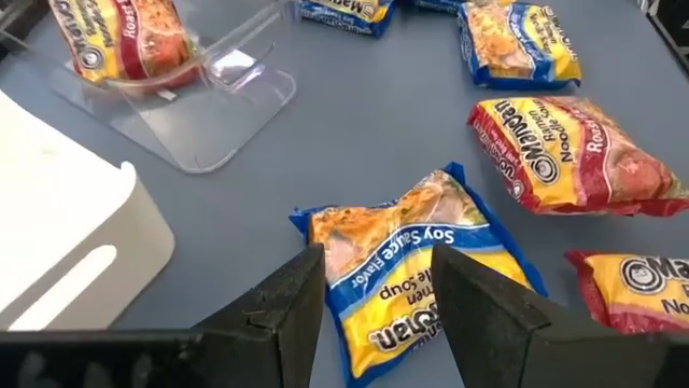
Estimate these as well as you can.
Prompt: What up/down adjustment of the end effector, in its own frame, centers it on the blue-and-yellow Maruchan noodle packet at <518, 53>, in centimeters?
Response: 7.2 centimeters up

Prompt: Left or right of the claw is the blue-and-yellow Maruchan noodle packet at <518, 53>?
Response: right

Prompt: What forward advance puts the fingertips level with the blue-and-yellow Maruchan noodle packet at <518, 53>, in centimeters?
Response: 26.9 centimeters

